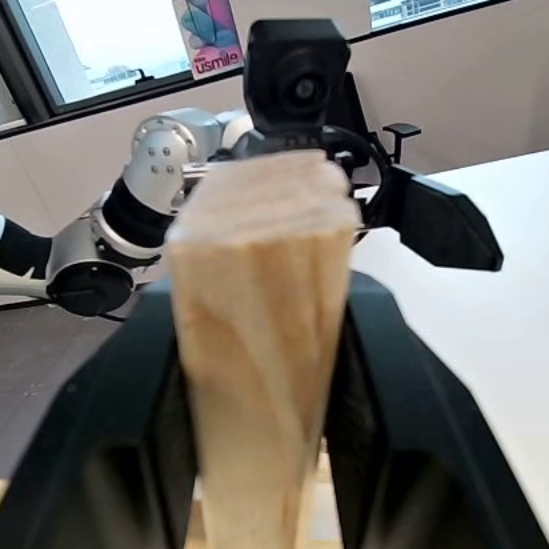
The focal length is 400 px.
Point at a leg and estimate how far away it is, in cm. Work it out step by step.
Location: (259, 324)
Opposite edges: (178, 342), (333, 368)
Size in pixels = sqrt((333 - 178)^2 + (368 - 342)^2) = 157 px
Actual size ≈ 2.5 cm
Depth = focal length * actual size / size in pixels = 400 * 2.5 / 157 = 6.4 cm
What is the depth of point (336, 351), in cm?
6.5
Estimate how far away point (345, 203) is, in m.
0.064
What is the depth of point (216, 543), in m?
0.088
